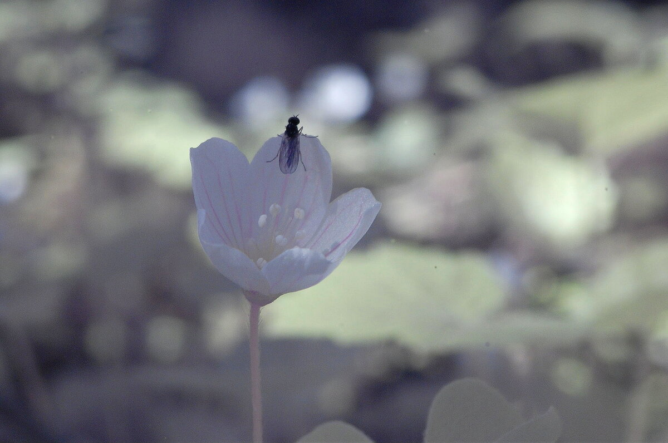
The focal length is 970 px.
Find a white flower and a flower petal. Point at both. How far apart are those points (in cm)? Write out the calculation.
White flower: at (274, 217), depth ≈ 7.6 cm
Flower petal: at (221, 190), depth ≈ 7.3 cm
Difference in the image plane ≈ 0.4 cm
Depth difference = 7.6 - 7.3 = 0.3 cm
Straight-line distance = √(difference in the image plane² + depth difference²) = √(0.4² + 0.3²) = 0.5 cm
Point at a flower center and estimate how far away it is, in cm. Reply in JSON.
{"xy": [276, 234], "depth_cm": 7.7}
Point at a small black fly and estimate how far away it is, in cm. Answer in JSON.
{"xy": [290, 147], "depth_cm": 7.6}
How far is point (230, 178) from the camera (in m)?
0.074
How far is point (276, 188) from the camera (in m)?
0.077
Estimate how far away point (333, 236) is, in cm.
7.3
